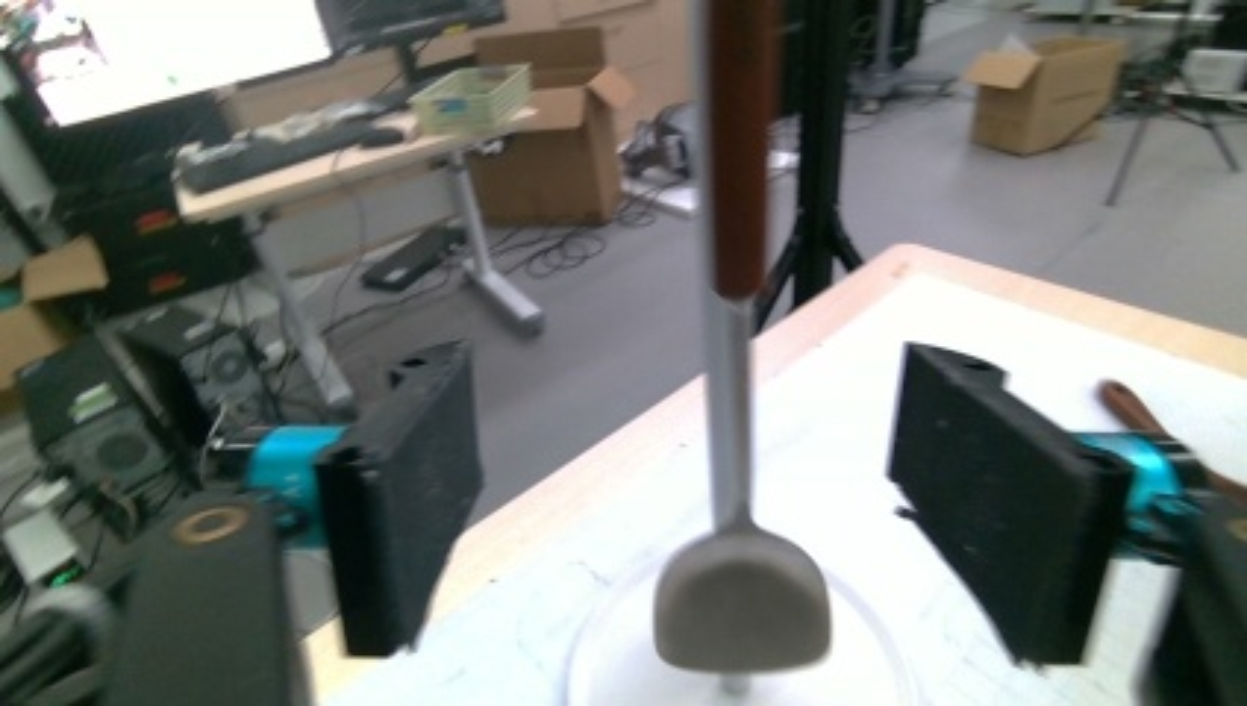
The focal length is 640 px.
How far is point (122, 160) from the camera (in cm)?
224.6
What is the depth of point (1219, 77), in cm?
268.7
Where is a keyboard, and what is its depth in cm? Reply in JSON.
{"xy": [213, 169], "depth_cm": 141.1}
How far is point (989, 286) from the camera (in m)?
0.744
